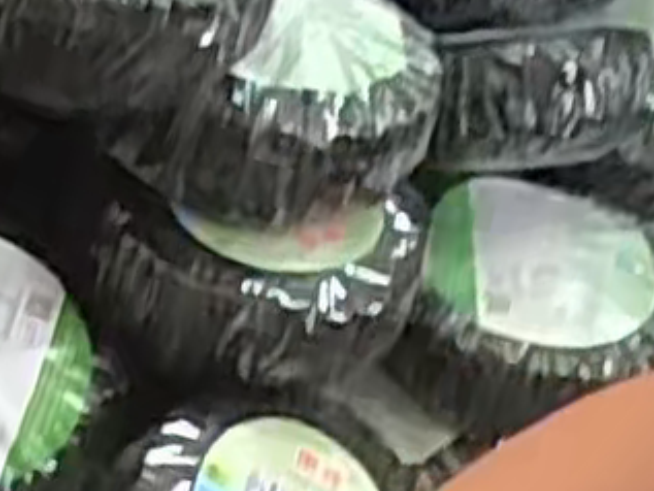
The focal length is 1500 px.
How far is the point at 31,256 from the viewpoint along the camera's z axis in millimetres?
838

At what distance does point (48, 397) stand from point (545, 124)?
339mm

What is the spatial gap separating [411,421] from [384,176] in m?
0.195

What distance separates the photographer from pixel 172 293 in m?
0.786

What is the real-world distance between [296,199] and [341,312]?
0.223ft

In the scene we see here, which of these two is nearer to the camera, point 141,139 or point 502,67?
point 141,139

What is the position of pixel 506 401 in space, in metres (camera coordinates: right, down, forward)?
(0.110, 0.096, 0.926)

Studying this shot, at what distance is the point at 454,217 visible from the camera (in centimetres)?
93.0

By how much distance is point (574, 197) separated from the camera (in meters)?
1.000

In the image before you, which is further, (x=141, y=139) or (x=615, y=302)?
(x=615, y=302)

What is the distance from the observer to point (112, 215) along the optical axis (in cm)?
83.2

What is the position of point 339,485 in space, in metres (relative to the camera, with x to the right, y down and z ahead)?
(0.007, 0.135, 0.843)

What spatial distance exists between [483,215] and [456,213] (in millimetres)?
24

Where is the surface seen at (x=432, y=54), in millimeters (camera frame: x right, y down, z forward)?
(62, -112, 892)

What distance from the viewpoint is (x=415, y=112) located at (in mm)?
828

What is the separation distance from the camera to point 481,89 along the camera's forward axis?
911 millimetres

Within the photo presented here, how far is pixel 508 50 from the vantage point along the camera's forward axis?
915 mm

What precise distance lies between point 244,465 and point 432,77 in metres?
0.247

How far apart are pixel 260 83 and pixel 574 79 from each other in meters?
0.221

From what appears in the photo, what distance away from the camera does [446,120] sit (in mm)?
907
